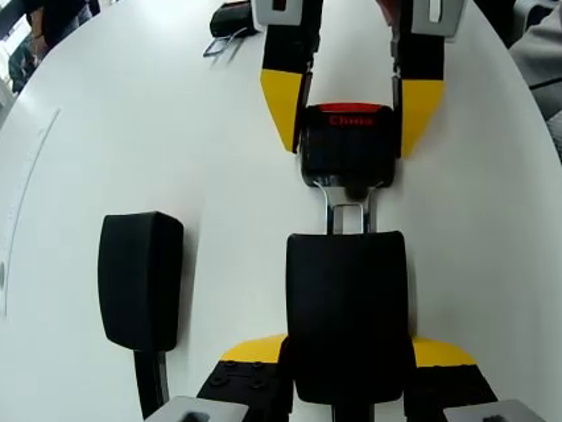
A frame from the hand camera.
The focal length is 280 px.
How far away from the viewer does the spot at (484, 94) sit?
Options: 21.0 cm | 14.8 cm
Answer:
14.8 cm
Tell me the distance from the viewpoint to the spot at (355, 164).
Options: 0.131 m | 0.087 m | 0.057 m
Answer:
0.131 m
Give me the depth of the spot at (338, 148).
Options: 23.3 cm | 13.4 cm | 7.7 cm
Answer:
13.4 cm
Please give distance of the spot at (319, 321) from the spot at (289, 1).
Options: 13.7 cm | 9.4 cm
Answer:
13.7 cm
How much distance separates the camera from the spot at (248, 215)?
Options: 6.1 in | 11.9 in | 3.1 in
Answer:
6.1 in
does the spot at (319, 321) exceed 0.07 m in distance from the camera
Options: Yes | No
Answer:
Yes
